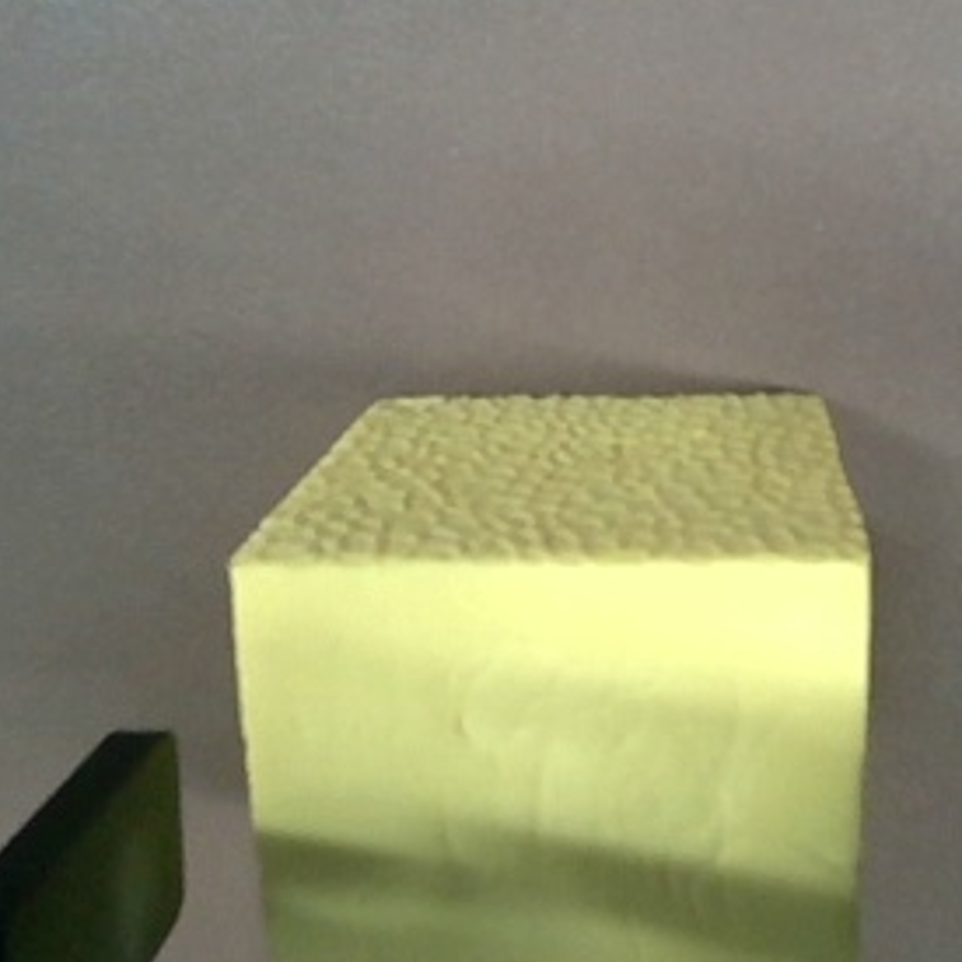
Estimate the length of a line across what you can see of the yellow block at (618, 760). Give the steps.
Actual size ≈ 5.7 cm
Opposite edges: (250, 760), (858, 760)
Size in the image = 858 - 250 = 608 px
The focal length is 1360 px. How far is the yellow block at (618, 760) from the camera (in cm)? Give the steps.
Depth = focal length × actual size / size in the image = 1360 × 5.7 / 608 = 12.8 cm
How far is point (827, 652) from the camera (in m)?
0.124
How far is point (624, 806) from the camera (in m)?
0.127
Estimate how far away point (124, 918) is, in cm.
13.6
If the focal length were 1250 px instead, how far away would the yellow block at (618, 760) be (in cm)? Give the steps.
Depth = focal length × actual size / size in the image = 1250 × 5.7 / 608 = 11.7 cm
